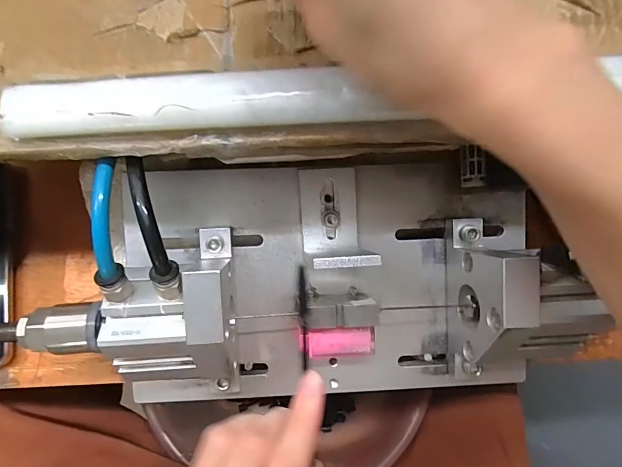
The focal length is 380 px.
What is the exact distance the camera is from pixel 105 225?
0.181 m

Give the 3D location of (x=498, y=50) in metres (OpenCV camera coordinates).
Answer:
(0.056, -0.055, 0.119)

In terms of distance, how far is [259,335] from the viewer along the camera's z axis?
10.42 inches

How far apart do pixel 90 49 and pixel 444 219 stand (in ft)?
0.775

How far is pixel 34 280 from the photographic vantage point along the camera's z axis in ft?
0.952

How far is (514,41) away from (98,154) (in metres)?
0.174

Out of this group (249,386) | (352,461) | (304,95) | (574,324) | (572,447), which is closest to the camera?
(304,95)

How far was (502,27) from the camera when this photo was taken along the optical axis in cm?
11.8

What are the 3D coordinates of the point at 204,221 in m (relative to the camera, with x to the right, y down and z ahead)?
(-0.073, -0.008, 0.256)

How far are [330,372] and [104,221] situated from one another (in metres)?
0.177

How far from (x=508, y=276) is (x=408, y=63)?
13.4 cm

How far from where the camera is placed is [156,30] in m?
0.193

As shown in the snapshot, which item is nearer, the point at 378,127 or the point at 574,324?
the point at 378,127

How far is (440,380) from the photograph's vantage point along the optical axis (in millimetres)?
275

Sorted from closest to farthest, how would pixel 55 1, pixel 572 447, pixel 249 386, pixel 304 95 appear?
pixel 304 95
pixel 55 1
pixel 249 386
pixel 572 447

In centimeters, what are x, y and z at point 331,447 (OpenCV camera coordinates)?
(2.7, 28.6, 51.5)

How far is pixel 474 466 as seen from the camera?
39.3 cm

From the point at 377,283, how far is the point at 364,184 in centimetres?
6.9

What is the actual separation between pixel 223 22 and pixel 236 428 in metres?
0.200

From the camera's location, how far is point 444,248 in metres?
0.273

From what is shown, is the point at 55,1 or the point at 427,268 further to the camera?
the point at 427,268

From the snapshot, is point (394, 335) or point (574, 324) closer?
point (574, 324)

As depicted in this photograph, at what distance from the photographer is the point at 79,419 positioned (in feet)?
1.223
